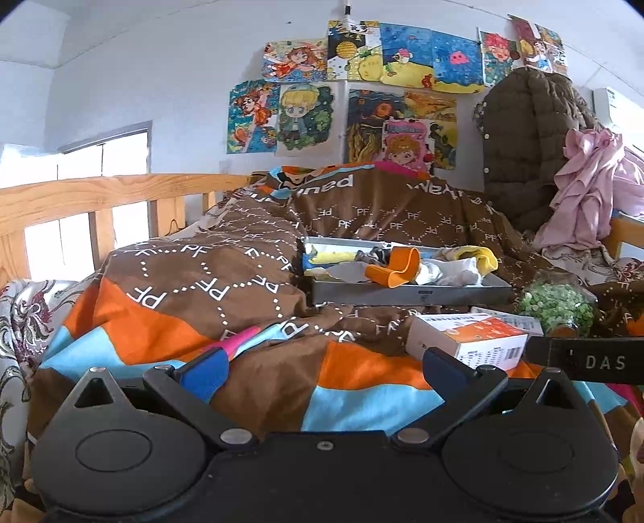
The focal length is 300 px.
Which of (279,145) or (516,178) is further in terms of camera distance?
(279,145)

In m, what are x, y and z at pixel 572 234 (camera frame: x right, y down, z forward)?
(0.636, -0.111, 0.583)

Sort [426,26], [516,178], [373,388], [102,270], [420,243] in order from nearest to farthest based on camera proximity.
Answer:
[373,388] < [102,270] < [420,243] < [516,178] < [426,26]

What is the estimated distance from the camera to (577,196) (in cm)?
57.0

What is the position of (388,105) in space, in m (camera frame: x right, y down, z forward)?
(0.285, -0.791, 1.208)

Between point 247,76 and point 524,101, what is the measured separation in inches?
48.48

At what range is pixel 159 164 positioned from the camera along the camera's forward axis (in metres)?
1.36

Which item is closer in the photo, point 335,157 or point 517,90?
point 517,90

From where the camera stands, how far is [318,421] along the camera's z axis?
7.67 inches

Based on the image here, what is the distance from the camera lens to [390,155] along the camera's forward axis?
127.1cm

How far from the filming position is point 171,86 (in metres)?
1.23

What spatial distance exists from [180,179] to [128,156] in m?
1.20

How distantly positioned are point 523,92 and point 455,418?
1.22 m

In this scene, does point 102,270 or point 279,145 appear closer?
point 102,270

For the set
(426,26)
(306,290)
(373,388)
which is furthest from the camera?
(426,26)

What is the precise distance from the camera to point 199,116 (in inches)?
50.19

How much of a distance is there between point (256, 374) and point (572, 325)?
1.336 ft

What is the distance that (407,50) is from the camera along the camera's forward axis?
1109 millimetres

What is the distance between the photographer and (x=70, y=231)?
4.775 ft

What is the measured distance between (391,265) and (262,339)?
0.25m

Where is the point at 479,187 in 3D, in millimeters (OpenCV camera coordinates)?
(739, -436, 1280)

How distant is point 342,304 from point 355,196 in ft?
1.66

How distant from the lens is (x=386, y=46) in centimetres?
111.2
